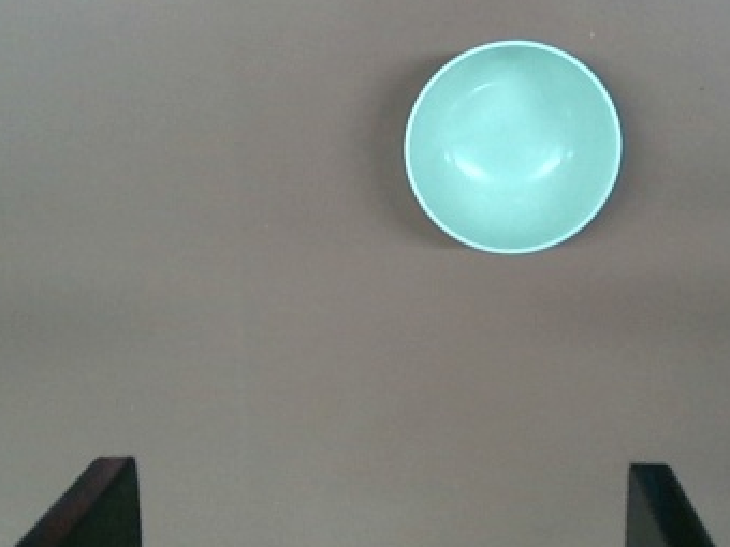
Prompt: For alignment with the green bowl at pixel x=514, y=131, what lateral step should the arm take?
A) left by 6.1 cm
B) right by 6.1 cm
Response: B)

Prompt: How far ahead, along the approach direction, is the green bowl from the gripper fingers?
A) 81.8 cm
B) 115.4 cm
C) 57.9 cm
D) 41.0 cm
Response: D)

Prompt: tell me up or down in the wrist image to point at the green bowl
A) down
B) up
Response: B)

